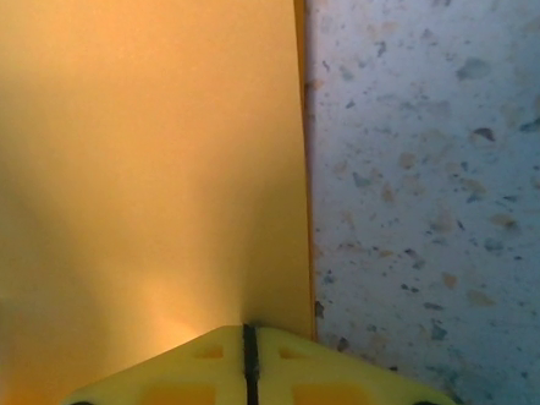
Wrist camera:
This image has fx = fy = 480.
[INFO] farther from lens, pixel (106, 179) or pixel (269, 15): Pixel (106, 179).
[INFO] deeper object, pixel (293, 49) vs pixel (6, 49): Pixel (6, 49).
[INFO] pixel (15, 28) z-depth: 3.6 inches.
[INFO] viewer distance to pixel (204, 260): 3.6 inches.
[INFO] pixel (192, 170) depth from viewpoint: 3.4 inches.
